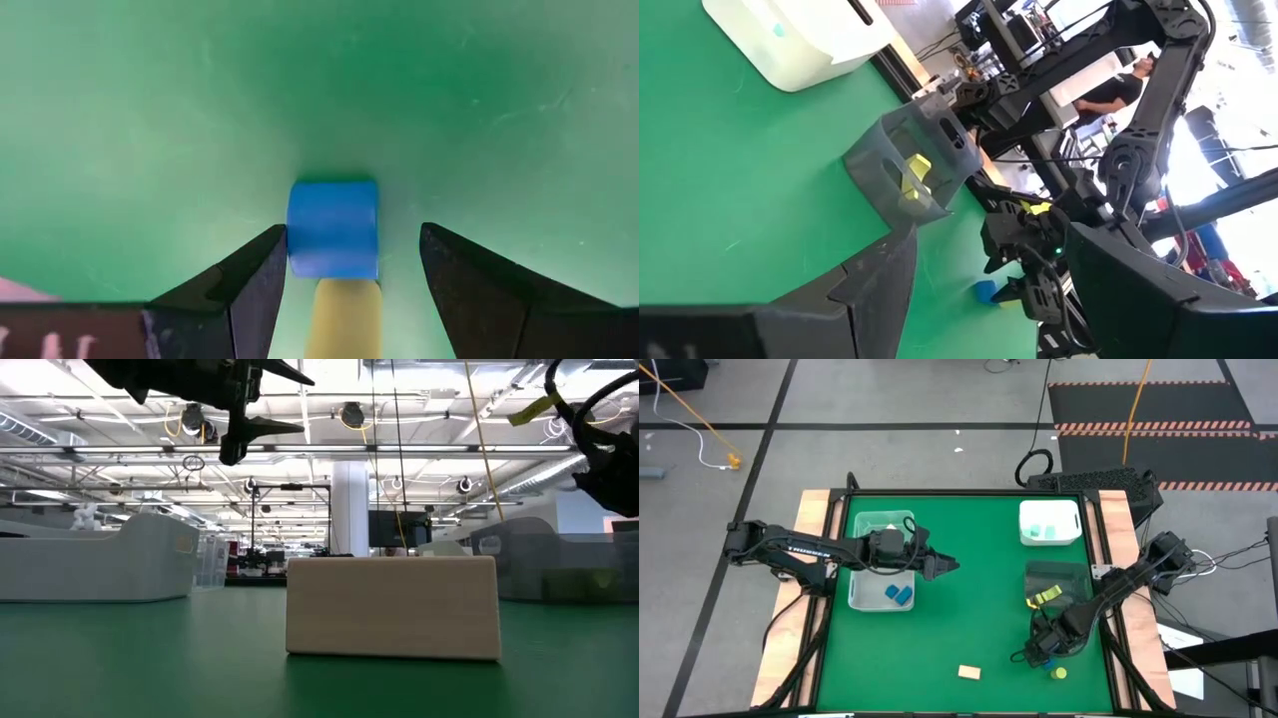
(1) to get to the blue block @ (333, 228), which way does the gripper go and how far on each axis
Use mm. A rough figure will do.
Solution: I'd say 7 mm left, 4 mm up and 2 mm back.
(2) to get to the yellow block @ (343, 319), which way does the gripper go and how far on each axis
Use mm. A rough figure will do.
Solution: I'd say 2 mm left, 33 mm down and 3 mm back.
